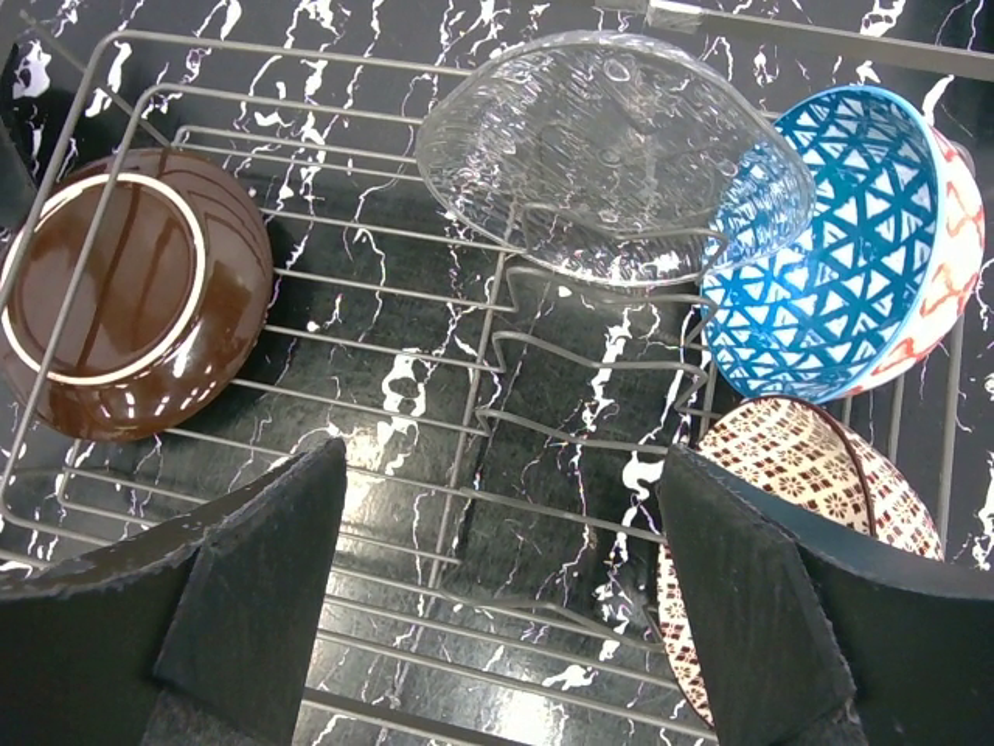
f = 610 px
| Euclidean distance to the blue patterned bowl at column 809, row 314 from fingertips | 19.0 centimetres |
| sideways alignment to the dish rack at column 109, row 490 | left 20.8 centimetres |
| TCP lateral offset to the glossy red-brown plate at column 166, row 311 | left 16.0 centimetres |
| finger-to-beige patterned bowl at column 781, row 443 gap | 14.1 centimetres |
